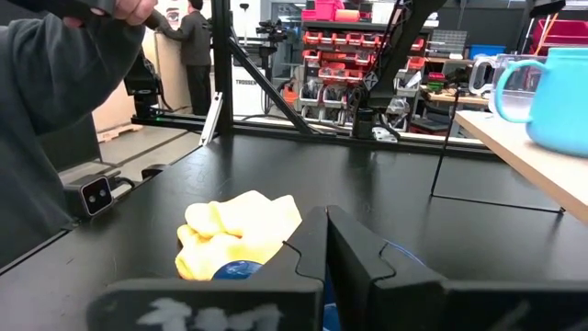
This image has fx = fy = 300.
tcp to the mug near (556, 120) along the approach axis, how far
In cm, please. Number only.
17.3

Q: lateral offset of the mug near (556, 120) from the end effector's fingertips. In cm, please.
22.8 to the right

